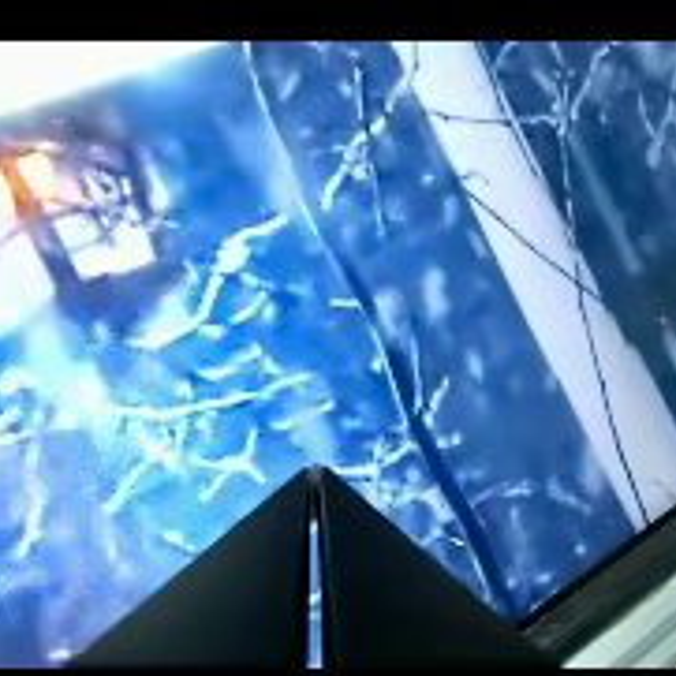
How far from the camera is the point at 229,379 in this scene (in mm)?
345

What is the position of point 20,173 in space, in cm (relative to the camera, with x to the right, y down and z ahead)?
(-11.4, -5.9, 32.0)

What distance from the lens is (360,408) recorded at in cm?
36.8

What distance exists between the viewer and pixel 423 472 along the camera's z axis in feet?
1.24

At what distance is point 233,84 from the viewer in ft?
1.18

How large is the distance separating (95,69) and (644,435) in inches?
11.61

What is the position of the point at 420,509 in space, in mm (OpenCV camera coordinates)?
(34, 72, 376)

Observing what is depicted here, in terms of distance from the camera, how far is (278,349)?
0.36m

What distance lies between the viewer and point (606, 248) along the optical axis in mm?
434

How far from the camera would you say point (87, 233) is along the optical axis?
0.33 meters

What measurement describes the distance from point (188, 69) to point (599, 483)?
0.26m

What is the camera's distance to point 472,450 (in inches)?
15.35

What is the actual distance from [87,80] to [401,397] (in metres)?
0.18

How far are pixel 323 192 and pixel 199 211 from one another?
5.4cm

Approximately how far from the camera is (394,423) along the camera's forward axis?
374 mm

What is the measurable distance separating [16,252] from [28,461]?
2.94 inches

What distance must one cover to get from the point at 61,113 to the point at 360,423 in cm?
16.7

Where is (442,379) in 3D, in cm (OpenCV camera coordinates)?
(4.5, 1.8, 38.7)
